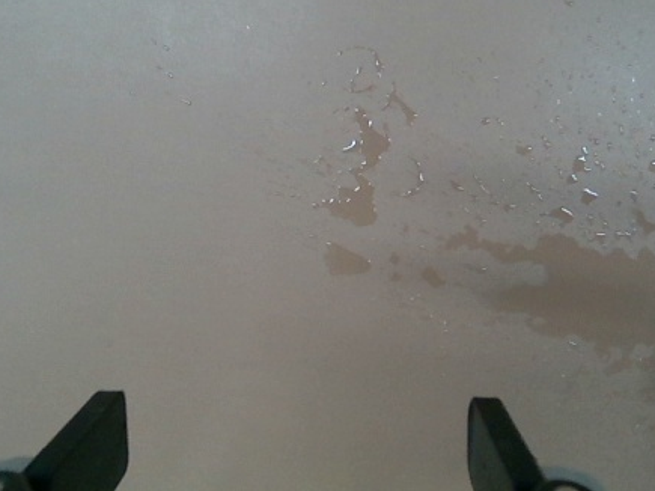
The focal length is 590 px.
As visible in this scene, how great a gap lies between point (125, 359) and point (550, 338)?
0.46 metres

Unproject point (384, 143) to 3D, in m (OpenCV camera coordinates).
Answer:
(0.057, -0.102, 0.578)

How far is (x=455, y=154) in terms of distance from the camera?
0.58 meters

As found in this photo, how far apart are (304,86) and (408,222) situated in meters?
0.17

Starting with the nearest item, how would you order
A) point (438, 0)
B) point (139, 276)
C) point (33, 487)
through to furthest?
point (33, 487) → point (438, 0) → point (139, 276)

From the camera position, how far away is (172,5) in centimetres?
54.7

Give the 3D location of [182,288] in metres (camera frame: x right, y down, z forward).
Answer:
(-0.153, 0.045, 0.625)

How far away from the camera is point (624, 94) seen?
0.56 metres

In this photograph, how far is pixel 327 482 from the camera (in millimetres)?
683

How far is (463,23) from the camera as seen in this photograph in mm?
544

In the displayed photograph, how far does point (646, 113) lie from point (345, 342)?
1.261ft

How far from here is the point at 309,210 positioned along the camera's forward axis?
0.60 meters

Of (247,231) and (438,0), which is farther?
(247,231)

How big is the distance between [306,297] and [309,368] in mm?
82

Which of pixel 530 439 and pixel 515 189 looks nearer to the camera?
pixel 515 189

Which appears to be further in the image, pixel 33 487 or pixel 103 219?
pixel 103 219

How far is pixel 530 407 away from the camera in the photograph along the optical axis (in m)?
0.65

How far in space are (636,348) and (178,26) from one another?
0.58 m

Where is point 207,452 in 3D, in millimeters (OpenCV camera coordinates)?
(-136, 234, 677)

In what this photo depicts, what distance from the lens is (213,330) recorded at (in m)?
0.64

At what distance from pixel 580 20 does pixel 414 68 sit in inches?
6.46

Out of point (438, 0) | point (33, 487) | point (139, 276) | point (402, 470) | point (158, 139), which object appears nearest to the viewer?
point (33, 487)

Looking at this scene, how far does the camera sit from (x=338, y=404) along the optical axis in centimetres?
65.7
